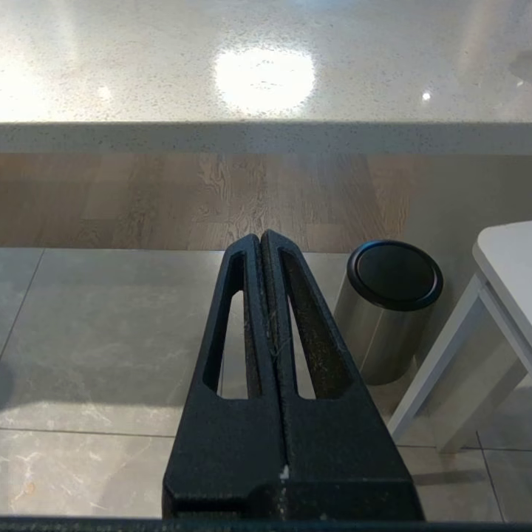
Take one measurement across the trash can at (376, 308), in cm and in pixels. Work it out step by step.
Physical span ≈ 19.3 cm
Edge pixels: (339, 294), (424, 328)
Span in the image = √((424 - 339)² + (328 - 294)²) = 92 px
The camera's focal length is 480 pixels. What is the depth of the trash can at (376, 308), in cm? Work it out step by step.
Depth = focal length × physical span / span in the image = 480 × 19.3 / 92 = 100.7 cm
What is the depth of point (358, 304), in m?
1.018
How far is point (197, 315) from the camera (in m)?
1.323
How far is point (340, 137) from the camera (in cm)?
48.3
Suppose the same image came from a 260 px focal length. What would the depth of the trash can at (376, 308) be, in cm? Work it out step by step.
Depth = focal length × physical span / span in the image = 260 × 19.3 / 92 = 54.5 cm
